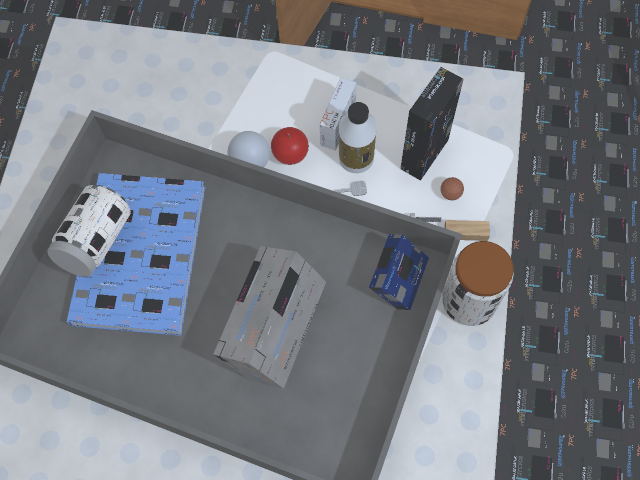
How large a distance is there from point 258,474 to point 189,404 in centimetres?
14.0

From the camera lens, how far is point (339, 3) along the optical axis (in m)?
2.554

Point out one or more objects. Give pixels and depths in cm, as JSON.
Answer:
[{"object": "ball", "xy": [250, 148], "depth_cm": 129.0}, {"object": "box", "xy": [430, 122], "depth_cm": 117.0}]

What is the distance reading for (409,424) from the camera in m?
1.192

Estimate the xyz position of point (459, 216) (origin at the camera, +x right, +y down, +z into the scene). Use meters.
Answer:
(0.217, -0.037, 1.311)

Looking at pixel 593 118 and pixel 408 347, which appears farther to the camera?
pixel 593 118

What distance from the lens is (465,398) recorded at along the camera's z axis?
120.4 cm

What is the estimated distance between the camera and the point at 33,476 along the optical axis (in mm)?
1174

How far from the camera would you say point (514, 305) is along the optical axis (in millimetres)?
2183

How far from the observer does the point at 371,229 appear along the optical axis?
1.302m

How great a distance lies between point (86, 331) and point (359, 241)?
43.0 centimetres

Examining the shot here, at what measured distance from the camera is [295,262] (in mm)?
1171

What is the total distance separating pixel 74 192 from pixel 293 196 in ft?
1.139

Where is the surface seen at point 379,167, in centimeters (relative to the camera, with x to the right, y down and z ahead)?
(9.5, -11.6, 134.6)

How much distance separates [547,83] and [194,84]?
4.442ft

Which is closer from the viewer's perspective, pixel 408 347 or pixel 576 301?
pixel 408 347

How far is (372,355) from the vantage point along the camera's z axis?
1227mm

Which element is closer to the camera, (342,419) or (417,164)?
(342,419)
